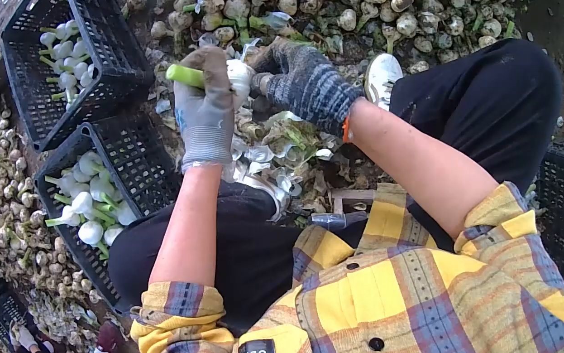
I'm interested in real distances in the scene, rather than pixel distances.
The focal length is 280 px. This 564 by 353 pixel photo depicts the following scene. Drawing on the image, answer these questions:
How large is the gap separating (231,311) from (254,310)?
0.030m

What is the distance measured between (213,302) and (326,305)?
124 mm

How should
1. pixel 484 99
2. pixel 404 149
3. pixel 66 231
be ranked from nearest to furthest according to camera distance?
pixel 404 149 < pixel 484 99 < pixel 66 231

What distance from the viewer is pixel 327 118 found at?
0.828 feet

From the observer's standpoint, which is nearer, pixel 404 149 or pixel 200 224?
pixel 404 149

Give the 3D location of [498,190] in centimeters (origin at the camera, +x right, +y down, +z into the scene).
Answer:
(20.9, 1.0, 20.8)

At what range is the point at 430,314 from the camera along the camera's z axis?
6.88 inches

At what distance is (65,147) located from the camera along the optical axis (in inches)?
18.58

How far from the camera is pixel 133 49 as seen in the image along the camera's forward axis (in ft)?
2.009

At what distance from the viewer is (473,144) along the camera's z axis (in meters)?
0.295

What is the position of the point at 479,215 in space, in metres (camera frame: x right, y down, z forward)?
(0.184, 0.033, 0.210)

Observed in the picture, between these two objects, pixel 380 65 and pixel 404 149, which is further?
pixel 380 65

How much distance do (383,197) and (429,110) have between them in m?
0.164

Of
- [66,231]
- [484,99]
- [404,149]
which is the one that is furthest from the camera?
[66,231]

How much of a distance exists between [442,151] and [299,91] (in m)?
0.147

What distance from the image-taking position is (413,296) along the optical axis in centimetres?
19.3

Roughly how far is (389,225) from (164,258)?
0.269 m

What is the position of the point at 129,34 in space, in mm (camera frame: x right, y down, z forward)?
(-412, -396, 608)

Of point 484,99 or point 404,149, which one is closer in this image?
point 404,149

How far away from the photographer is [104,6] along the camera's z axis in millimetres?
553

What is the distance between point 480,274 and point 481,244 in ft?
0.199

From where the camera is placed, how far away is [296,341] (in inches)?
7.97

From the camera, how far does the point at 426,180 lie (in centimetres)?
24.0
